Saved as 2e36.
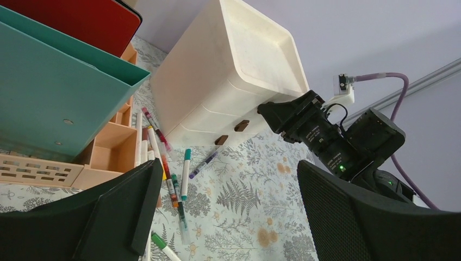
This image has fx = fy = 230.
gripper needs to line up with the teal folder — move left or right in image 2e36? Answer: Left
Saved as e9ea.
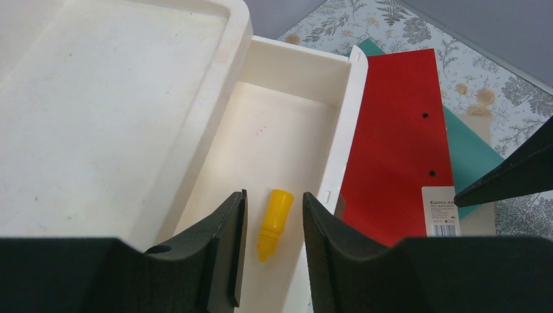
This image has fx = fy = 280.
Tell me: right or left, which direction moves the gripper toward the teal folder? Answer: Right
